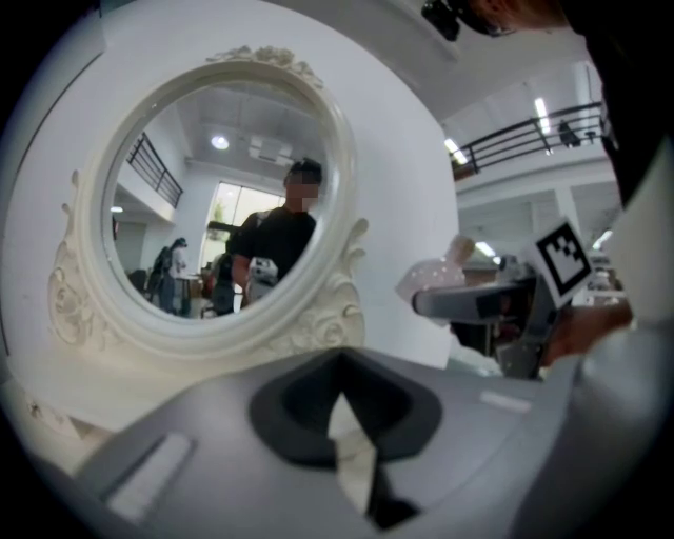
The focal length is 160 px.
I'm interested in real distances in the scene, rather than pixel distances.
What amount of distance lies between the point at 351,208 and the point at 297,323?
0.228 m

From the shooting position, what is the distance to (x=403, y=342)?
0.421m

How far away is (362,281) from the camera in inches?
13.90

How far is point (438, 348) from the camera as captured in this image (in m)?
0.541

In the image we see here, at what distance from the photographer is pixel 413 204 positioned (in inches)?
17.86

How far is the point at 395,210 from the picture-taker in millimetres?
409

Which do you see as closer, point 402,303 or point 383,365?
point 383,365

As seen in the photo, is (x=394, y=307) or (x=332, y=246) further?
(x=394, y=307)

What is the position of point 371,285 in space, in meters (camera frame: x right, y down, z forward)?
(0.076, 0.038, 0.365)

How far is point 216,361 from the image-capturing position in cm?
18.5

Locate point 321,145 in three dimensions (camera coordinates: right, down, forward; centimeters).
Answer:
(-3.7, -27.1, 29.5)

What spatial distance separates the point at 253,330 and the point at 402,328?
382 mm

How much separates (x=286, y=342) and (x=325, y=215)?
0.228 m

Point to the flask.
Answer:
[437, 277]

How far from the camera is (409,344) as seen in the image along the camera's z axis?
434mm

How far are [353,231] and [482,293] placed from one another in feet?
0.755

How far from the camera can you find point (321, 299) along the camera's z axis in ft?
0.879

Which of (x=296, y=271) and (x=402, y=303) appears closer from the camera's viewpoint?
(x=296, y=271)
